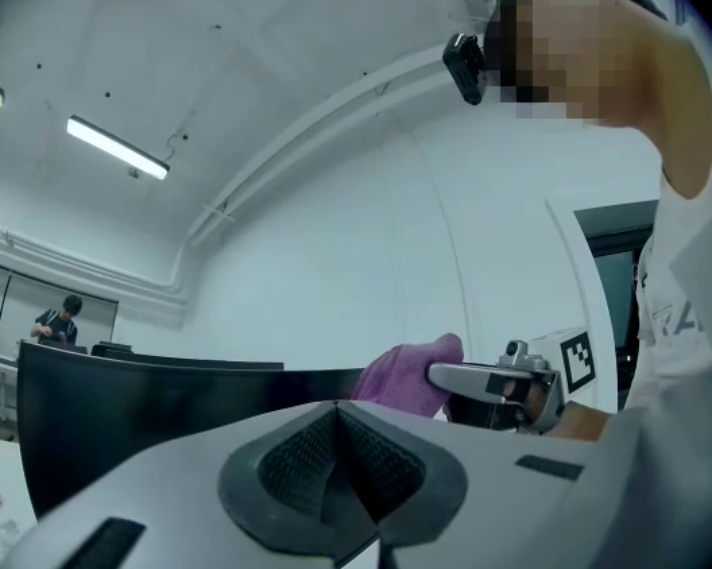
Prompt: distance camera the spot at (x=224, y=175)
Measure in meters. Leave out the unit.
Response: 2.181

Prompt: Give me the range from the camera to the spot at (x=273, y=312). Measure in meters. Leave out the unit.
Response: 1.553

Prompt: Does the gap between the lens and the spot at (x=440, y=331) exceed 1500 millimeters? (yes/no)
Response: No.

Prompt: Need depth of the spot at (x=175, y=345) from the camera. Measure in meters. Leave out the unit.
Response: 2.336

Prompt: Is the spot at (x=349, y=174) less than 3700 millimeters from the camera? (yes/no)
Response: Yes.

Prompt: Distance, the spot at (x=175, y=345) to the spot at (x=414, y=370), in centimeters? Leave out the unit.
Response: 362.0

